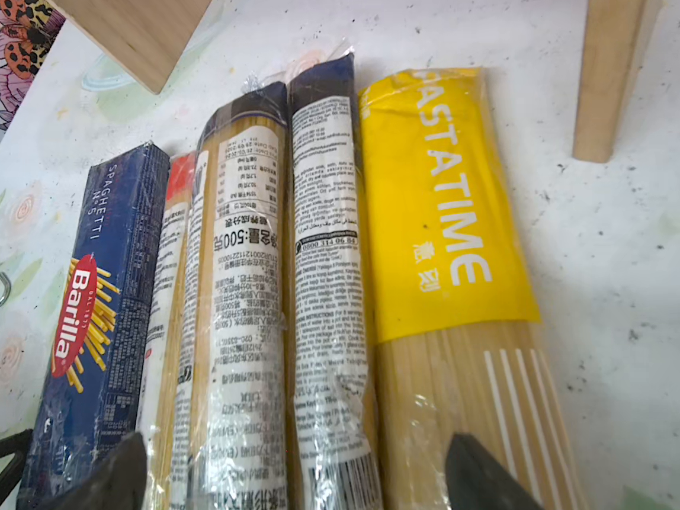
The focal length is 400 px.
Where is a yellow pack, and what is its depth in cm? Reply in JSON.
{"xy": [448, 264], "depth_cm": 17.3}
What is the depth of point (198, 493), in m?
0.163
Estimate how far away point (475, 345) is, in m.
0.156
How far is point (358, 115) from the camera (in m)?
0.232
